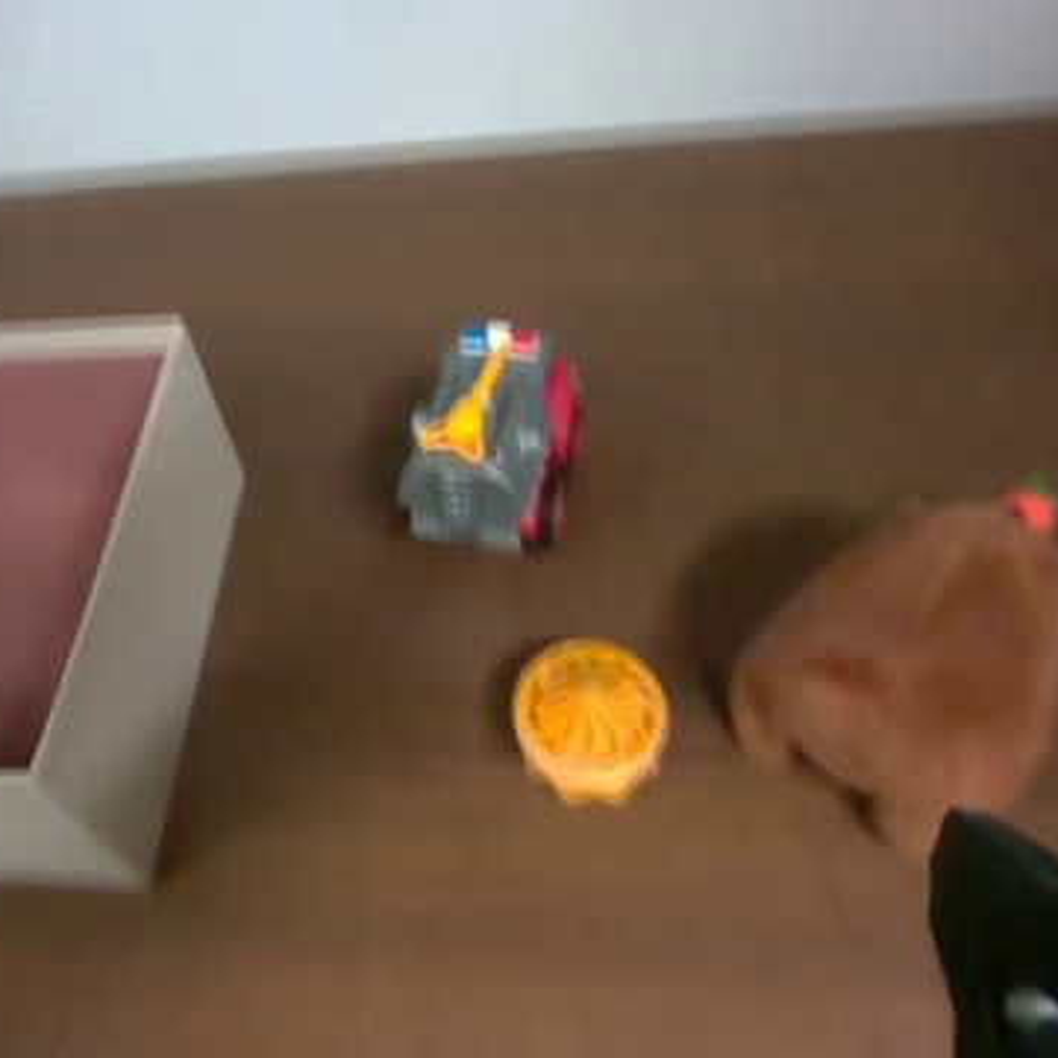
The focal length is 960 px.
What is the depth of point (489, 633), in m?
0.380
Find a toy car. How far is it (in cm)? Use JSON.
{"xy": [501, 415], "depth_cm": 35.7}
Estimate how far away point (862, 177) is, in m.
0.538
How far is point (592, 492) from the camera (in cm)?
41.8
